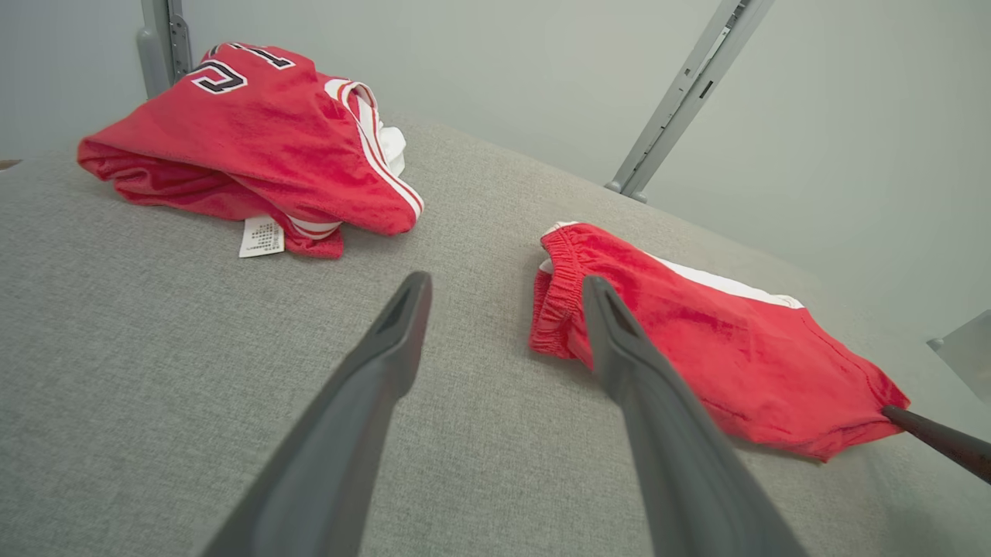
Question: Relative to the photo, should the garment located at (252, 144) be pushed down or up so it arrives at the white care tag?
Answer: Down

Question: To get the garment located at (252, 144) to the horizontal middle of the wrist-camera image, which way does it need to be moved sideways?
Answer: Right

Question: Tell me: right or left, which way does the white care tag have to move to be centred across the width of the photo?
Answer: Right

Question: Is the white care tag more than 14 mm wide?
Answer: Yep

